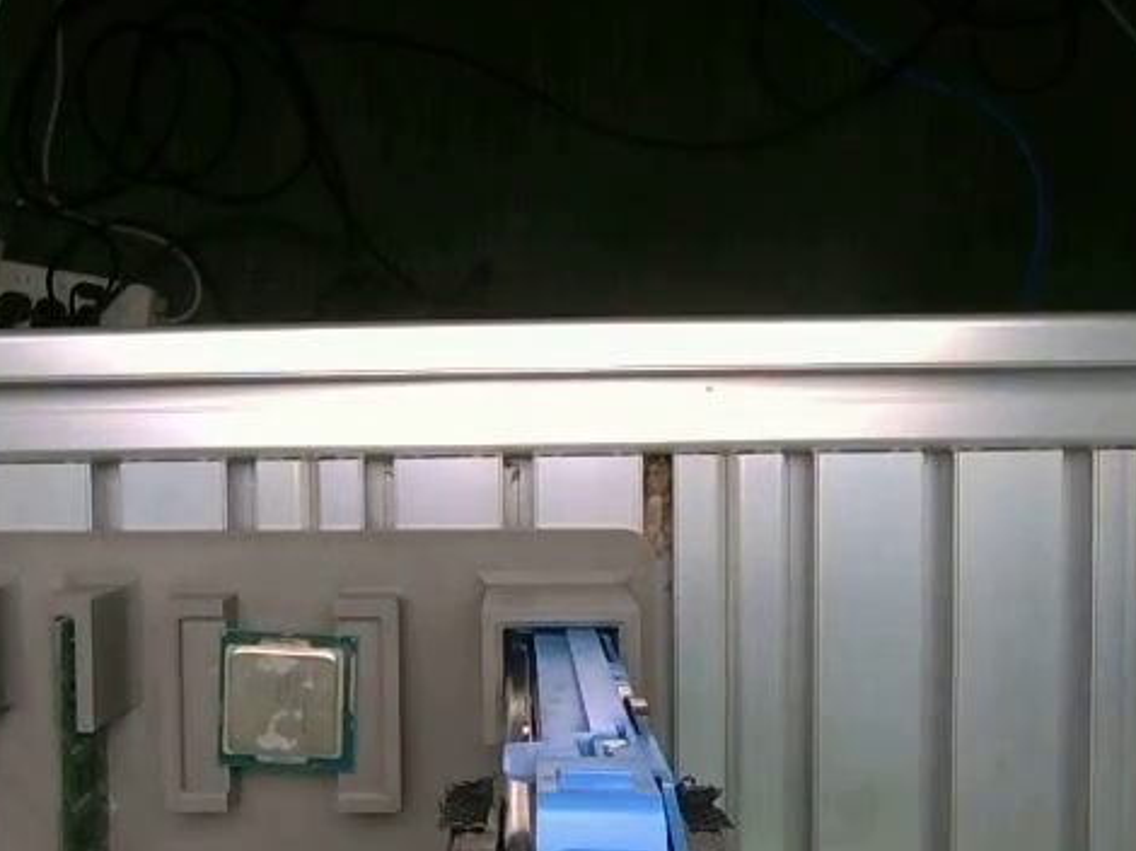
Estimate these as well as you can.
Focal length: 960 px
If the disk slid into the processor chip @ (x=281, y=699), which way would the processor chip @ (x=281, y=699) get knocked from the camera's view, left or right?
left
If this photo were flipped left-to-right, would the processor chip @ (x=281, y=699) be to the left or right of the disk?
right
Would a student be correct in claiming the camera is closer to the disk than to the processor chip @ (x=281, y=699)?
yes
